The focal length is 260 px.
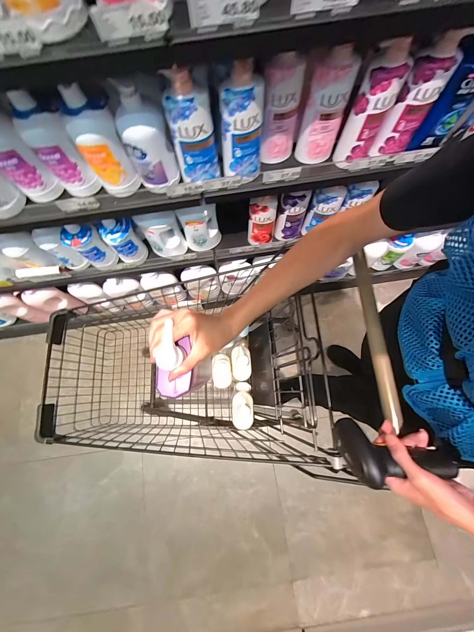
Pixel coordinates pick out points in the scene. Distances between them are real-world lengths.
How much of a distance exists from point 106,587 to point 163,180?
163.4 cm

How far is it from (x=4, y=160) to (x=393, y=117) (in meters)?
0.83

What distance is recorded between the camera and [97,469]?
1.21 meters

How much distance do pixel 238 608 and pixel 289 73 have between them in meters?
1.82

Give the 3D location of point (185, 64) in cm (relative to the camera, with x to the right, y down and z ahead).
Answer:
(-8.0, -39.1, 40.1)

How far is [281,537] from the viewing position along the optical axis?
1.11 m

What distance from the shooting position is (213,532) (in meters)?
1.14

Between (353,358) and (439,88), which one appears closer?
(439,88)

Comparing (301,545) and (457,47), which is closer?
(457,47)

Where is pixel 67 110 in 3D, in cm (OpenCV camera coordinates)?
(-31.4, -37.9, 47.5)

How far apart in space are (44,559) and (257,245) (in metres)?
1.64

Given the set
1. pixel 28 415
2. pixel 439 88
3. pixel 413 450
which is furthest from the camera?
pixel 28 415

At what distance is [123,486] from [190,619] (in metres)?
0.60

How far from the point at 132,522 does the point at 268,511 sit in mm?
626

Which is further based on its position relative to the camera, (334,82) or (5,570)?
(5,570)

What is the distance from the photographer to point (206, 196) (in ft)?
2.15

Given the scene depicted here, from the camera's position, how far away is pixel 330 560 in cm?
108.5

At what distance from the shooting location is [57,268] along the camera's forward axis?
0.89 meters

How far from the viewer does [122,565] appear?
1150mm

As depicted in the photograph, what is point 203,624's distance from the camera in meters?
1.07

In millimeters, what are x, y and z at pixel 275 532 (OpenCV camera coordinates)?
(166, 940, 1116)

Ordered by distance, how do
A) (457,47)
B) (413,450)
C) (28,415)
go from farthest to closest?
(28,415)
(457,47)
(413,450)

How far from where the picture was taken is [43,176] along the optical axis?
0.59m
